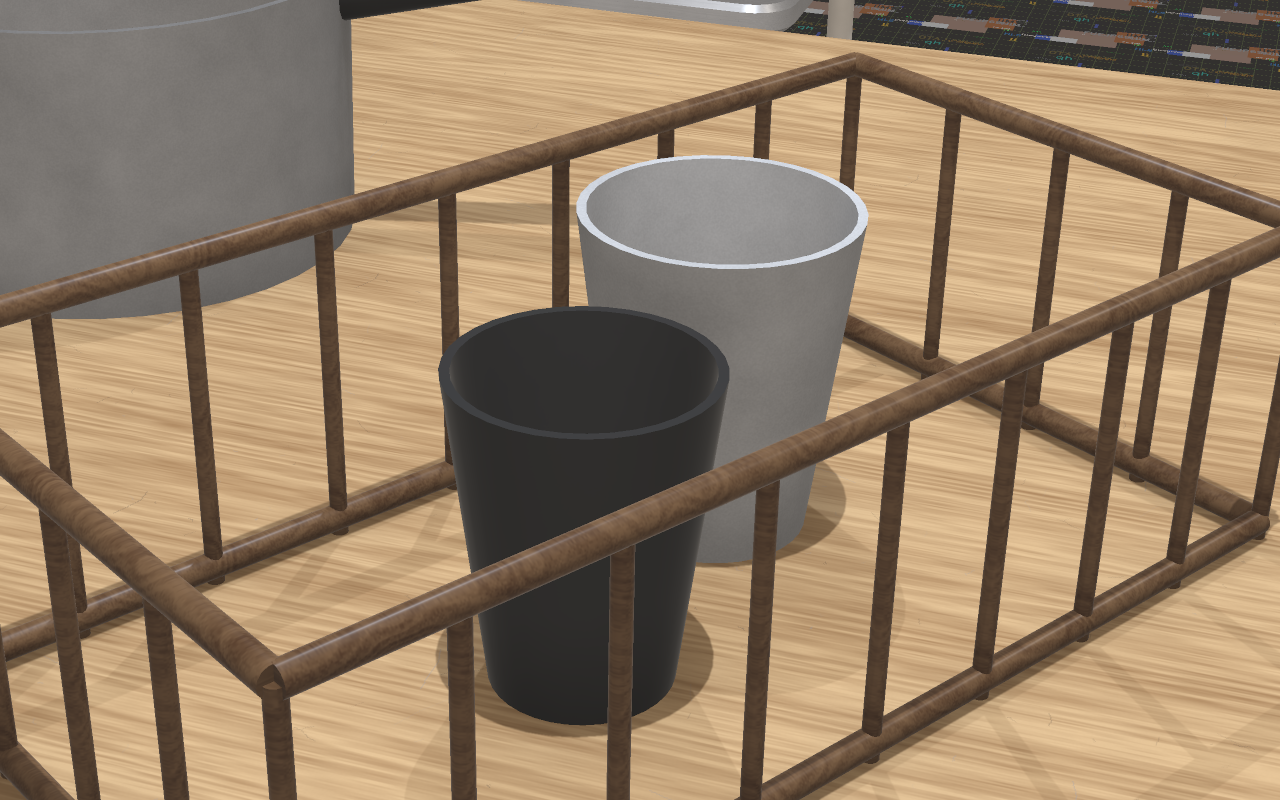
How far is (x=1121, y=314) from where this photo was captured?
57.0 centimetres

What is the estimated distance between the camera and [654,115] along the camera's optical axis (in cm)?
69.5

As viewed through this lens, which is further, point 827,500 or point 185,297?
point 827,500

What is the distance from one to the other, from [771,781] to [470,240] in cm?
38.6

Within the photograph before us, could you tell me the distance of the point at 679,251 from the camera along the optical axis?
2.242 feet

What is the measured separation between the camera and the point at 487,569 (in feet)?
1.464

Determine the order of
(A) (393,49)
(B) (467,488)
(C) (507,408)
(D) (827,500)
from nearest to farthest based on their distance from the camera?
(B) (467,488) → (C) (507,408) → (D) (827,500) → (A) (393,49)

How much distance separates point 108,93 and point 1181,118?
1.746 ft

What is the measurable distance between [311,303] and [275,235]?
21.6cm

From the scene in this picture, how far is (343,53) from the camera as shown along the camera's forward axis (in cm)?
84.5

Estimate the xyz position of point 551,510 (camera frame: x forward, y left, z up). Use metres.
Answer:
(0.543, 0.023, -0.029)

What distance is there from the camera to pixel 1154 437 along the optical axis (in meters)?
0.740

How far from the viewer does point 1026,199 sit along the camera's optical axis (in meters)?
0.933

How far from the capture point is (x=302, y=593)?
2.103 ft

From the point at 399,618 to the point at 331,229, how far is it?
0.219 m

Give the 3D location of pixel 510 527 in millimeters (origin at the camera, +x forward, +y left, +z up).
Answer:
(552, 34, -34)

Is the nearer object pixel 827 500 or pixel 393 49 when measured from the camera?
pixel 827 500

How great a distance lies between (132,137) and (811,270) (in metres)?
0.296

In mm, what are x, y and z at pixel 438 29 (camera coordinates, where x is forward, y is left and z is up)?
(1129, 109, 200)

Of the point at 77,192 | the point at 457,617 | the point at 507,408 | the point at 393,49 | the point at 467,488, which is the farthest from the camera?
the point at 393,49

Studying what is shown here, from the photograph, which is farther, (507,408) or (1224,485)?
(1224,485)

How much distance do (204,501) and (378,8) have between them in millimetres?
276

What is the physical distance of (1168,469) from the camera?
700 millimetres
